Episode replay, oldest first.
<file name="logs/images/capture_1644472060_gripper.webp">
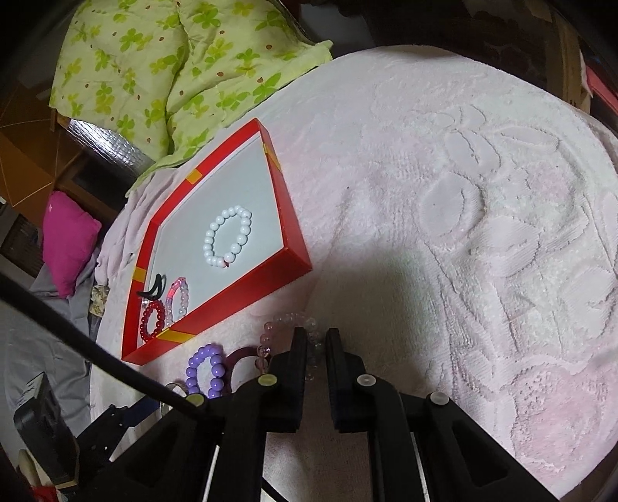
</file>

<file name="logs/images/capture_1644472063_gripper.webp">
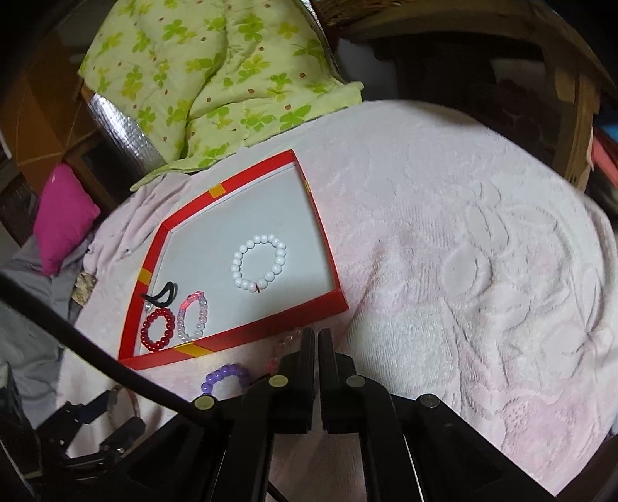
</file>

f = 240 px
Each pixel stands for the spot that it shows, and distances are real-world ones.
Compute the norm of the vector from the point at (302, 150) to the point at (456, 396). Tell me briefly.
Estimated: 41.9 cm.

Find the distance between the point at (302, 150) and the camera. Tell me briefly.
Around 38.8 cm.

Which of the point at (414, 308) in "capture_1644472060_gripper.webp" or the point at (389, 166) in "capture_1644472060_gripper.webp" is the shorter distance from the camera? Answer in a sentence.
The point at (414, 308) in "capture_1644472060_gripper.webp" is nearer the lens.

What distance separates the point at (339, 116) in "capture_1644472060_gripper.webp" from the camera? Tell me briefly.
Estimated at 23.0 cm.

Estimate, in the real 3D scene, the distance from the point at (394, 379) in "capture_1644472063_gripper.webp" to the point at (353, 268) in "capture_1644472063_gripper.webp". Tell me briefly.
Estimated: 9.9 cm.

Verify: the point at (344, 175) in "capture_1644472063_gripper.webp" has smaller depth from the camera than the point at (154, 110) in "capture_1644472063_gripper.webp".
yes

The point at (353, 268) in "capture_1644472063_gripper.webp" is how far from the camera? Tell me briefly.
Somewhere near 20.1 cm.

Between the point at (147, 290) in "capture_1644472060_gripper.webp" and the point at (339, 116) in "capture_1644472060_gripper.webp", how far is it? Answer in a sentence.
That's roughly 35.0 cm.

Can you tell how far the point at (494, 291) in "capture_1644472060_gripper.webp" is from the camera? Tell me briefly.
9.3 cm or so.

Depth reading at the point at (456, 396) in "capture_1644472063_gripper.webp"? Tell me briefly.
About 11.3 cm.

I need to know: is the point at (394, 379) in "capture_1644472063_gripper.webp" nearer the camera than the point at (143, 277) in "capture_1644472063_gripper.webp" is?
yes

